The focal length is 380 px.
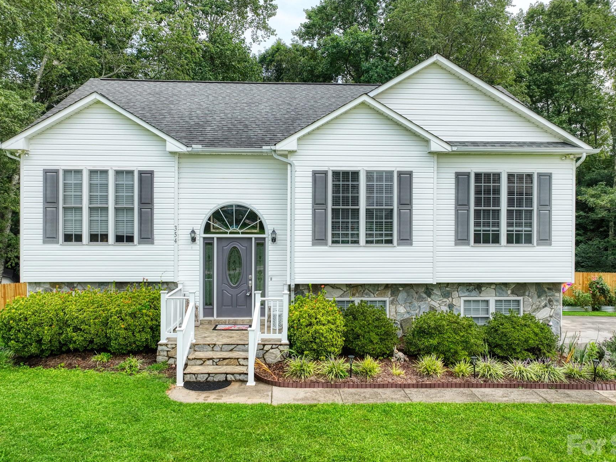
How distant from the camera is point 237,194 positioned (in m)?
9.45

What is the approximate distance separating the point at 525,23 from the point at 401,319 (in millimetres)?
28245

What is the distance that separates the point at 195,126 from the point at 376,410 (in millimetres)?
8203

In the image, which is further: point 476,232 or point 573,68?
point 573,68

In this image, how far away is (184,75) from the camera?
21.8m

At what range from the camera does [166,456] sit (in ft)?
14.5

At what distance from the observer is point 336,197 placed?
28.8 ft

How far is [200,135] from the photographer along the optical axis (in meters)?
9.80

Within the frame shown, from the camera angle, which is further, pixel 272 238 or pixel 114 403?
pixel 272 238

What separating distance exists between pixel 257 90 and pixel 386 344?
896cm

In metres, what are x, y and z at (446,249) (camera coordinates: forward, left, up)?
(9.01, -3.36, -0.45)

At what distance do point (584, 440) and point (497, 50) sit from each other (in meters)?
22.7

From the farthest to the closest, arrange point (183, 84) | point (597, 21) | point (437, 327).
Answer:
point (597, 21) → point (183, 84) → point (437, 327)

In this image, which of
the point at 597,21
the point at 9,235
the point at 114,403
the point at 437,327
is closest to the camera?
the point at 114,403

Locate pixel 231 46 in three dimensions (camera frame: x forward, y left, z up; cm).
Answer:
(2448, 498, 1201)

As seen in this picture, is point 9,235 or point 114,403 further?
point 9,235

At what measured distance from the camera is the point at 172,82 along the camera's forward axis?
41.2ft

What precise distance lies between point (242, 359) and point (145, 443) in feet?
8.63

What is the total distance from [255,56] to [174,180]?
22949mm

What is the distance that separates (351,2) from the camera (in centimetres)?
2906

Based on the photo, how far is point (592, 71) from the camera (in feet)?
80.2

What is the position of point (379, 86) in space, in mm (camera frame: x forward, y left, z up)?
(10149, -1946, 3937)

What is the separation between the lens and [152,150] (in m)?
9.12
